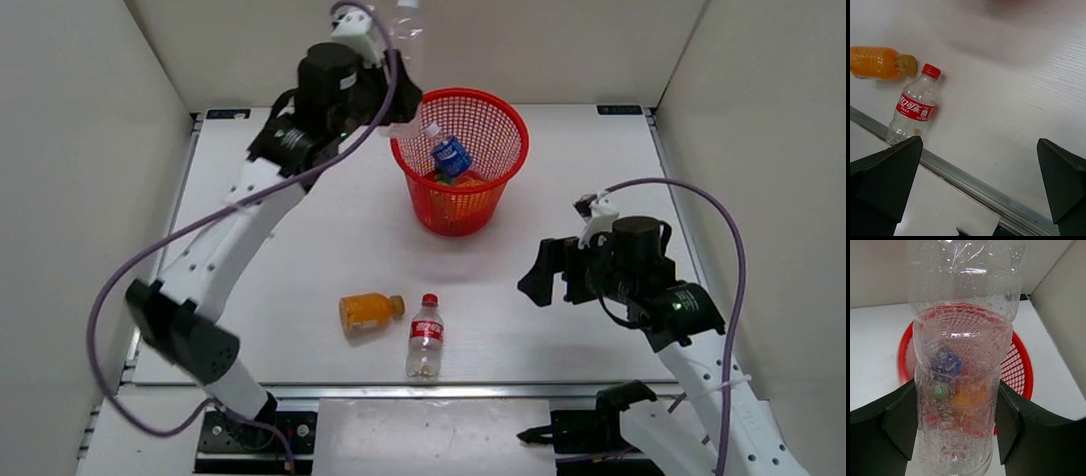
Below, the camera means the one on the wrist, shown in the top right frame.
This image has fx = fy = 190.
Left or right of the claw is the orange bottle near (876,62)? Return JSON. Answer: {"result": "left"}
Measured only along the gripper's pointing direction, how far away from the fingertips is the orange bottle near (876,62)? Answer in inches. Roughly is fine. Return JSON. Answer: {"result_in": 9}
